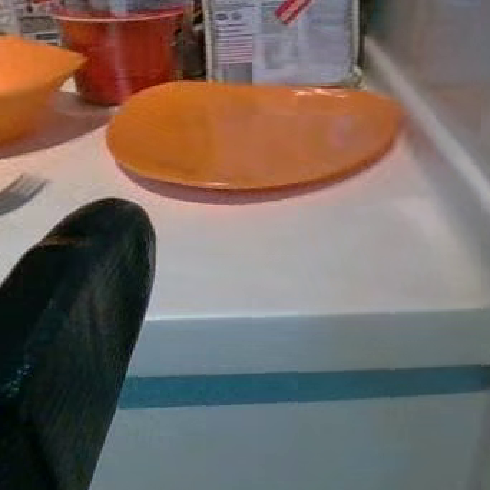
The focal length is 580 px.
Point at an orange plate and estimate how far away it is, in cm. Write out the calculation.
Position in the image: (315, 133)
Endpoints: (108, 131), (390, 144)
Apparent size = √((390 − 108)² + (144 − 131)²) = 282 px
True size ≈ 20.7 cm
Distance from the camera = focal length × true size ÷ apparent size = 580 × 20.7 ÷ 282 = 42.6 cm
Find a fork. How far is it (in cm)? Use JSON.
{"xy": [26, 186], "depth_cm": 37.6}
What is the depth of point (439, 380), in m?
0.29
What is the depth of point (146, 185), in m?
0.38
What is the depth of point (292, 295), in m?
0.27
